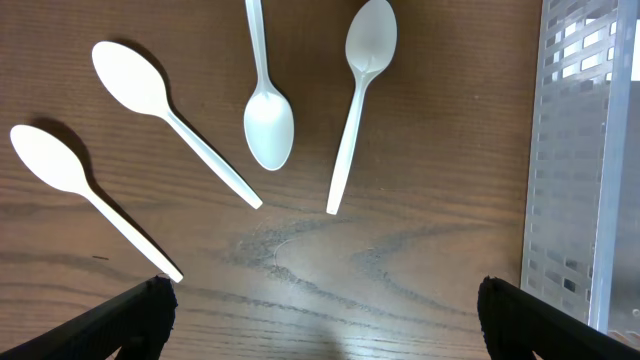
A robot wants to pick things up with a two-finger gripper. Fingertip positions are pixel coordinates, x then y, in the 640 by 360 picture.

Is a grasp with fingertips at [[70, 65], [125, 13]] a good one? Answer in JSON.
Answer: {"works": false, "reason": "slips"}

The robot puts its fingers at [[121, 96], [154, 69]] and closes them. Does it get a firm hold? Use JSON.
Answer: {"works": false, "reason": "too_narrow"}

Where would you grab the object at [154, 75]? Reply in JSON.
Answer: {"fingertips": [[111, 109], [165, 56]]}

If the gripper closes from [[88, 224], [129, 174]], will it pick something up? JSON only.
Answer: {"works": false, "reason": "misses"}

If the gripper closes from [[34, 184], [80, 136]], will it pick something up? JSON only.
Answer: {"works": true}

